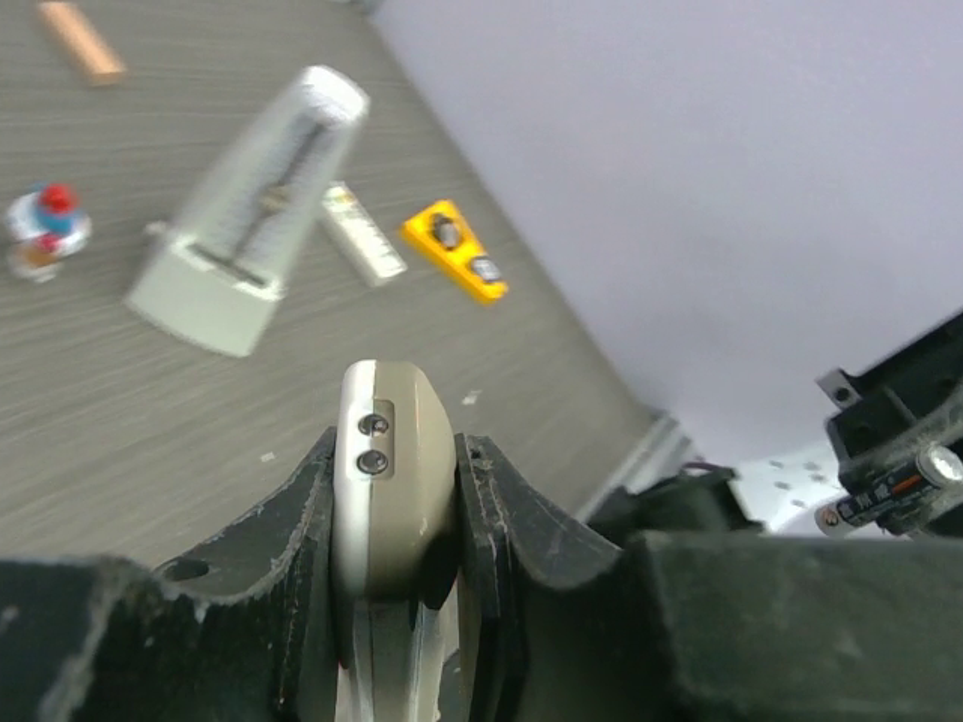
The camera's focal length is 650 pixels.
The real width of the small red-white-blue toy is roughly 42 mm.
The z-distance from the camera to the small red-white-blue toy is 374 mm.
